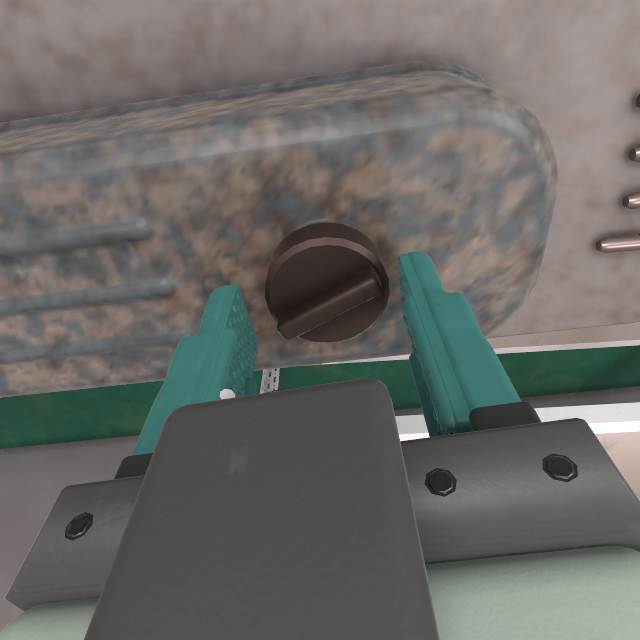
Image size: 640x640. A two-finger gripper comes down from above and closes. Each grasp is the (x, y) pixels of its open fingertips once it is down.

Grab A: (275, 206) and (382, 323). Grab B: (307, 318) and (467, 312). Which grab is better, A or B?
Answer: A

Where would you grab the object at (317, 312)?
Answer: [[240, 279], [411, 269]]

